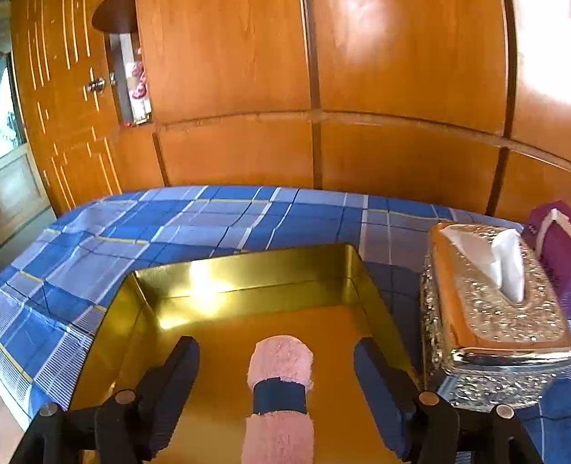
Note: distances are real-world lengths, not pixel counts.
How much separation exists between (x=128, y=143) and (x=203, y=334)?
1.982 feet

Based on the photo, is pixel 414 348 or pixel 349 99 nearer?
pixel 414 348

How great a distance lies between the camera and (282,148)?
55.5 cm

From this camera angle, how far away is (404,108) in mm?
443

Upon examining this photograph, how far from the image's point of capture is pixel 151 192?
65.6 cm

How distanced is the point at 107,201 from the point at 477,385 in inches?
32.58

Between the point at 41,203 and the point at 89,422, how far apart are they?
145.73 inches

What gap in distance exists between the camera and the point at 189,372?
0.304 feet

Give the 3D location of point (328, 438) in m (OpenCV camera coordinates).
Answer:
(0.036, 0.162, 0.178)

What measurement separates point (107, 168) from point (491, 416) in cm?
151.1

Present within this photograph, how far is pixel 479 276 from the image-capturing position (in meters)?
0.178

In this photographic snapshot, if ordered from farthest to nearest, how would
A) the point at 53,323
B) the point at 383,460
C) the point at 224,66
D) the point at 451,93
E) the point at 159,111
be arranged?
the point at 159,111 → the point at 224,66 → the point at 451,93 → the point at 53,323 → the point at 383,460

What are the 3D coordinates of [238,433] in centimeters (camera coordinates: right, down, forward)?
(-3.8, 16.3, 18.5)

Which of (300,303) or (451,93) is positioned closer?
(300,303)

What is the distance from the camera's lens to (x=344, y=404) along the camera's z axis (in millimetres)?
205

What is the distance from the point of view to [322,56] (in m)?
0.434

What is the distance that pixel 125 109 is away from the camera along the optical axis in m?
1.061

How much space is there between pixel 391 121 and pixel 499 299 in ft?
1.315

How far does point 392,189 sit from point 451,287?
0.380m

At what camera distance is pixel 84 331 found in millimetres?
278

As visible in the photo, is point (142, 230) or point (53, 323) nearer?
point (53, 323)

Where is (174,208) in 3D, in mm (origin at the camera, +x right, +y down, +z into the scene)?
(-228, -52, 551)

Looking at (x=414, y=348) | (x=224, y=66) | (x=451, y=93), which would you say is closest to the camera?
(x=414, y=348)
